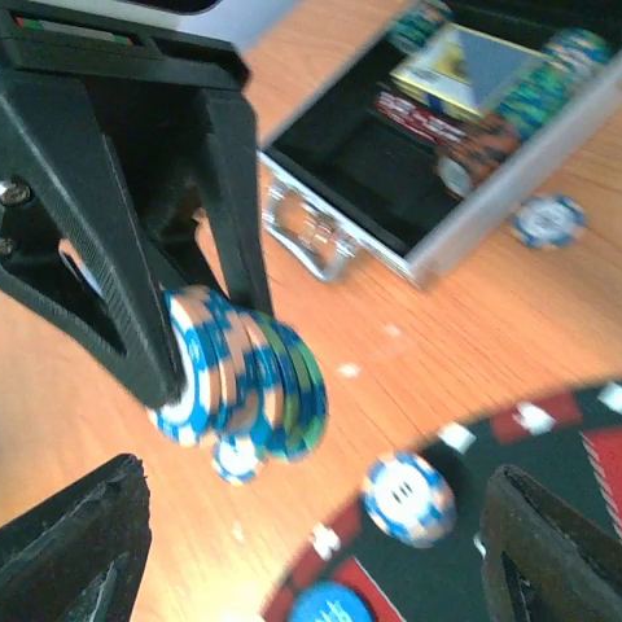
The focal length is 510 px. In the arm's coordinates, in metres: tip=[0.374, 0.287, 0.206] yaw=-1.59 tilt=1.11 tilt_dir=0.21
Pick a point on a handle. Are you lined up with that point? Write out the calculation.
Handle: pixel (327, 271)
Where the gripper would land if lowered vertically: (489, 575)
Error right in the picture ≈ -0.079 m
Error up in the picture ≈ 0.201 m
Picture right, in the arm's axes = (cos(yaw), sin(yaw)) = (cos(-1.59), sin(-1.59)) = (-0.019, -1.000)
Picture up, in the arm's axes = (-sin(yaw), cos(yaw)) = (1.000, -0.019)
Move = error right * picture right + error up * picture up = -0.079 * (-0.019, -1.000) + 0.201 * (1.000, -0.019) = (0.203, 0.075) m
New position = tip + move = (0.374, 0.287) + (0.203, 0.075) = (0.577, 0.362) m
Length of the move = sqrt(0.203^2 + 0.075^2) = 0.216 m
Lined up (within 0.02 m)? 0.216 >= 0.02, so no
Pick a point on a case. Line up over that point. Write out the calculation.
Case: pixel (367, 184)
Where the gripper would land if lowered vertically: (489, 575)
Error right in the picture ≈ -0.042 m
Error up in the picture ≈ 0.270 m
Picture right, in the arm's axes = (cos(yaw), sin(yaw)) = (cos(-1.59), sin(-1.59)) = (-0.019, -1.000)
Picture up, in the arm's axes = (-sin(yaw), cos(yaw)) = (1.000, -0.019)
Move = error right * picture right + error up * picture up = -0.042 * (-0.019, -1.000) + 0.270 * (1.000, -0.019) = (0.271, 0.037) m
New position = tip + move = (0.374, 0.287) + (0.271, 0.037) = (0.645, 0.324) m
Length of the move = sqrt(0.271^2 + 0.037^2) = 0.274 m
Lined up before the move (within 0.02 m)? 0.274 >= 0.02, so no
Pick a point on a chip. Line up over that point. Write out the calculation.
Chip: pixel (548, 220)
Where the gripper would land if lowered vertically: (489, 575)
Error right in the picture ≈ 0.071 m
Error up in the picture ≈ 0.193 m
Picture right, in the arm's axes = (cos(yaw), sin(yaw)) = (cos(-1.59), sin(-1.59)) = (-0.019, -1.000)
Picture up, in the arm's axes = (-sin(yaw), cos(yaw)) = (1.000, -0.019)
Move = error right * picture right + error up * picture up = 0.071 * (-0.019, -1.000) + 0.193 * (1.000, -0.019) = (0.192, -0.075) m
New position = tip + move = (0.374, 0.287) + (0.192, -0.075) = (0.566, 0.212) m
Length of the move = sqrt(0.192^2 + (-0.075)^2) = 0.206 m
Lined up before the move (within 0.02 m)? 0.206 >= 0.02, so no
